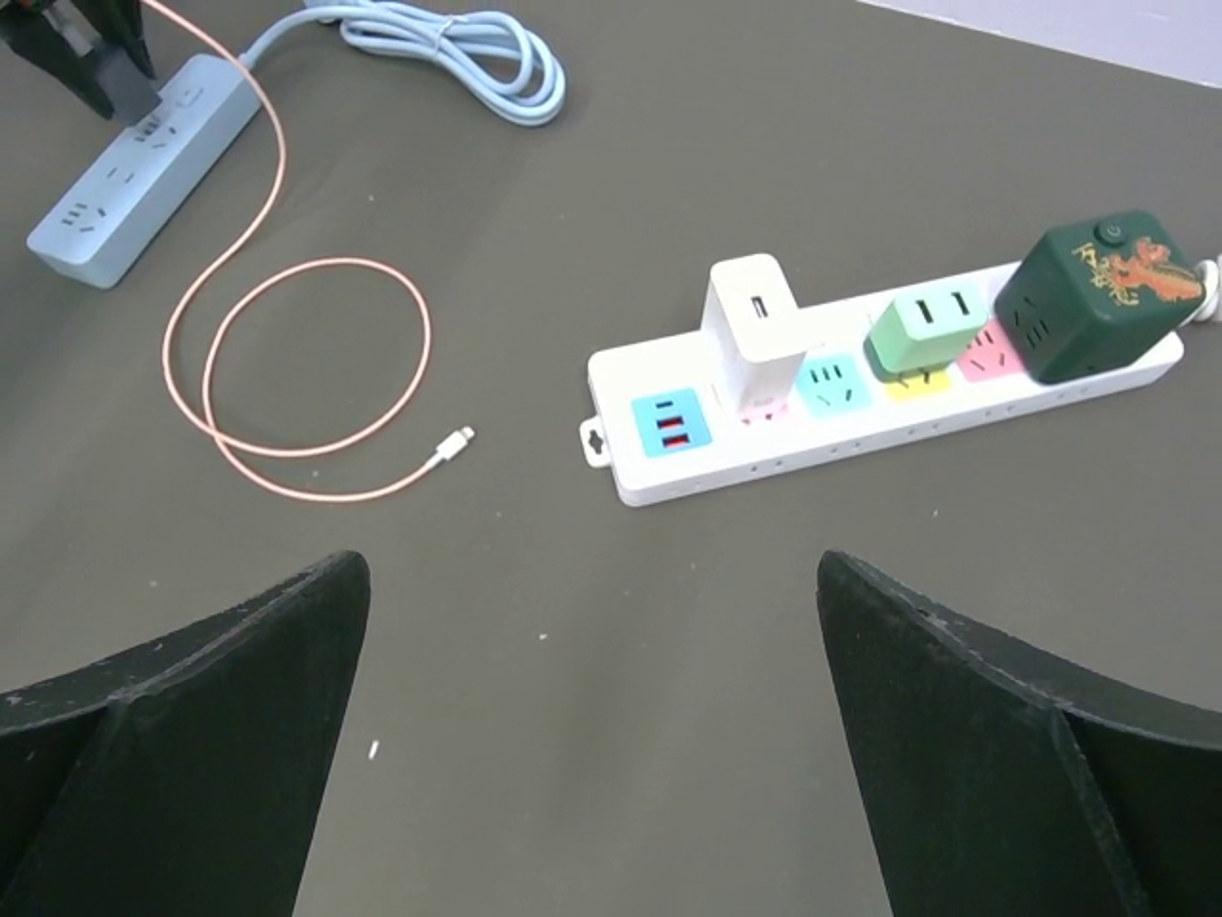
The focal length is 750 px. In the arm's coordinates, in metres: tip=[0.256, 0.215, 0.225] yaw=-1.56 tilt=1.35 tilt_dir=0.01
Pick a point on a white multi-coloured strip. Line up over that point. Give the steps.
White multi-coloured strip: pixel (860, 409)
Spot straight below the gripper: (607, 726)
Gap right in the image ≈ 0.126 m
Gap up in the image ≈ 0.144 m
Image right, in the arm's axes = (cos(yaw), sin(yaw)) = (cos(-1.56), sin(-1.56)) = (0.011, -1.000)
Image up, in the arm's axes = (-sin(yaw), cos(yaw)) = (1.000, 0.011)
Move = gap right · image right + gap up · image up = 0.126 · (0.011, -1.000) + 0.144 · (1.000, 0.011) = (0.145, -0.124) m
New position = tip + move = (0.256, 0.215) + (0.145, -0.124) = (0.401, 0.091) m
Distance to move = √(0.145² + (-0.124)²) = 0.191 m
Lined up before the move (within 0.02 m)? 0.191 ≥ 0.02, so no
